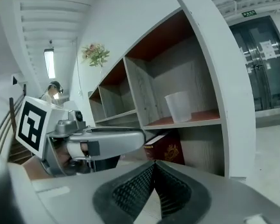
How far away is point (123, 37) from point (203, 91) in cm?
57.0

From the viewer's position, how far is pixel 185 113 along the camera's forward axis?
232 mm

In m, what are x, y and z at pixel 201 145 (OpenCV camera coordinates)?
(0.238, 0.134, 0.316)

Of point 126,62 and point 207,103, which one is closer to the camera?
point 207,103

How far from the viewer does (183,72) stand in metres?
0.321

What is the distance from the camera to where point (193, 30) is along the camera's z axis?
23.2cm

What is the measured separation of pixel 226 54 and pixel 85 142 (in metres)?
0.402

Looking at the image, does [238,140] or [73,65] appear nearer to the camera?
[238,140]

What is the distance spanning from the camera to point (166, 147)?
333 millimetres

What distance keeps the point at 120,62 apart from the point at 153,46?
5.89 inches

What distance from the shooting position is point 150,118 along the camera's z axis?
0.376m

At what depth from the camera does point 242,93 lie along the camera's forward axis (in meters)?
0.188

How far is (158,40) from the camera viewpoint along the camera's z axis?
11.17 inches

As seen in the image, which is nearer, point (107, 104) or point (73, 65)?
point (107, 104)

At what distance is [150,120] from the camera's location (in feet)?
1.226

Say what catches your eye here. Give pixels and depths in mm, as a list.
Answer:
- dark red box (166,147): 332 mm

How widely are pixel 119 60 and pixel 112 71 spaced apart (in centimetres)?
9.3

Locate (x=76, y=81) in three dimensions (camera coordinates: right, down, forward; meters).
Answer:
(-1.403, -0.667, 1.944)
